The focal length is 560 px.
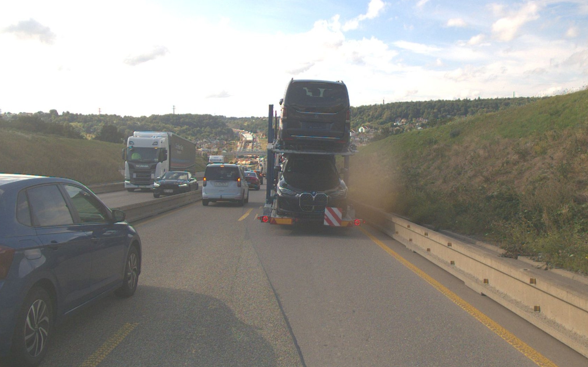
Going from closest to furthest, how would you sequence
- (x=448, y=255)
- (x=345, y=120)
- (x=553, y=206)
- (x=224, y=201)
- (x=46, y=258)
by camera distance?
1. (x=46, y=258)
2. (x=448, y=255)
3. (x=553, y=206)
4. (x=345, y=120)
5. (x=224, y=201)

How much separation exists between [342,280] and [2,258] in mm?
5235

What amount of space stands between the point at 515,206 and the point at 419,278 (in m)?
6.05

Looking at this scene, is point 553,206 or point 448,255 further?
point 553,206

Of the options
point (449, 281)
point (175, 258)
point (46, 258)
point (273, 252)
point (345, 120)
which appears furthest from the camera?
point (345, 120)

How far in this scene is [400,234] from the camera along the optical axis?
43.2 feet

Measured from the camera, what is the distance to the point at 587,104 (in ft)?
90.7

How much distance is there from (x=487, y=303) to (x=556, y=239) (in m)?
3.76

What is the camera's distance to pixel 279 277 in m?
8.40

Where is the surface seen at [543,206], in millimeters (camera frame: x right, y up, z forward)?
(5557, -494, 12394)

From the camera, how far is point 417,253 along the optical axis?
1123 centimetres

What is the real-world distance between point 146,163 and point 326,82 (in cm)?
2622

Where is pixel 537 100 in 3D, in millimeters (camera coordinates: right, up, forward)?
(17764, 5785, 40461)

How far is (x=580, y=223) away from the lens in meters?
10.0

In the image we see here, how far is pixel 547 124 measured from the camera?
28863 mm

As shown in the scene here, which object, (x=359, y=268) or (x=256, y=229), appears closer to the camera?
(x=359, y=268)

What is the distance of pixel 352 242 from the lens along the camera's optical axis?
1291 cm

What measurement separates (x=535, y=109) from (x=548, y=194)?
80.9 ft

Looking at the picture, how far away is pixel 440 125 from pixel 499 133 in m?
20.3

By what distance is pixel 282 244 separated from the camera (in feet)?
39.8

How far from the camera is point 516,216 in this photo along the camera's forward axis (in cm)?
1268

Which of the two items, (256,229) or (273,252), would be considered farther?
(256,229)

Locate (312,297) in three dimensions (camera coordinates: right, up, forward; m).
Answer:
(0.24, -1.37, 7.14)
